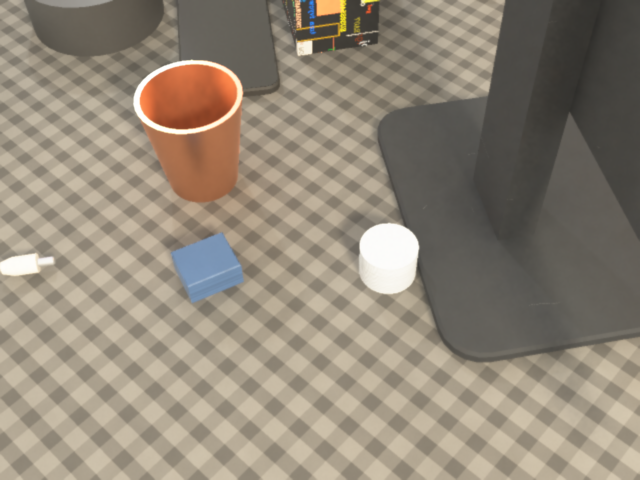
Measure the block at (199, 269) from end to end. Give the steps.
Physical size ≈ 3.8 cm
Endpoints: (180, 278), (235, 255)
Size in pixels = √((235 - 180)² + (278 - 255)²) = 60 px
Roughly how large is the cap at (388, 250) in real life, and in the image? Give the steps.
Physical size ≈ 4.4 cm
Endpoints: (387, 293), (390, 224)
Size in pixels = √((390 - 387)² + (293 - 224)²) = 69 px
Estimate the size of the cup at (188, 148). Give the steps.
Physical size ≈ 9.5 cm
Endpoints: (188, 61), (188, 200)
Size in pixels = 200 - 61 = 139 px
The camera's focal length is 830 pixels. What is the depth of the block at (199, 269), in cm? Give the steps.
Depth = focal length · physical size / size in pixels = 830 · 3.8 / 60 = 52.6 cm
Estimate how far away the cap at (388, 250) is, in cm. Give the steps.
Depth = focal length · physical size / size in pixels = 830 · 4.4 / 69 = 52.9 cm
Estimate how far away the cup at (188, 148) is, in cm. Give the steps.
Depth = focal length · physical size / size in pixels = 830 · 9.5 / 139 = 56.7 cm
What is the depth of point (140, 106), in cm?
53.4
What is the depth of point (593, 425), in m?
0.468
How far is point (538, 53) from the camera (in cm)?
42.4
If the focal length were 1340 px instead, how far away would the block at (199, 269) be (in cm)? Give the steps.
Depth = focal length · physical size / size in pixels = 1340 · 3.8 / 60 = 84.9 cm
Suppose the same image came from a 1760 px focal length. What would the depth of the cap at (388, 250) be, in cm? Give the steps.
Depth = focal length · physical size / size in pixels = 1760 · 4.4 / 69 = 112.2 cm
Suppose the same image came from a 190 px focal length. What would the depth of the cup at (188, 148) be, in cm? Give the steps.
Depth = focal length · physical size / size in pixels = 190 · 9.5 / 139 = 13.0 cm
